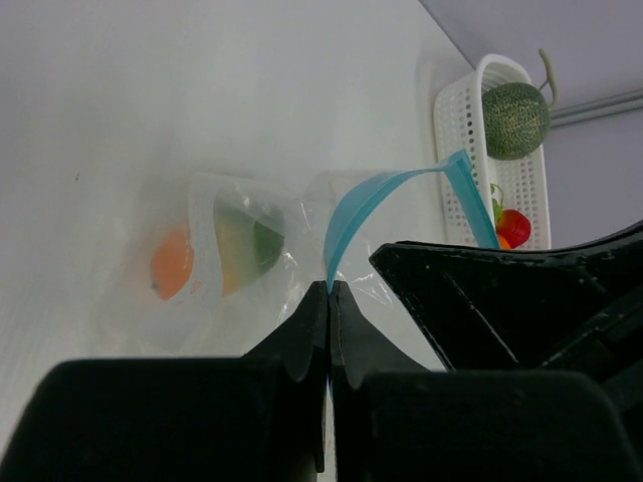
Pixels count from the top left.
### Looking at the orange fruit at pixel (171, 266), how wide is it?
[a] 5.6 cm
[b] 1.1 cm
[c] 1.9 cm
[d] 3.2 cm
d

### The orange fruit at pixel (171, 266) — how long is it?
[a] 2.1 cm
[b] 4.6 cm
b

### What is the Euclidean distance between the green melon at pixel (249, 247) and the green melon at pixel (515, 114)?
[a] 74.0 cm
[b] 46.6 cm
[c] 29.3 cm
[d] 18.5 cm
b

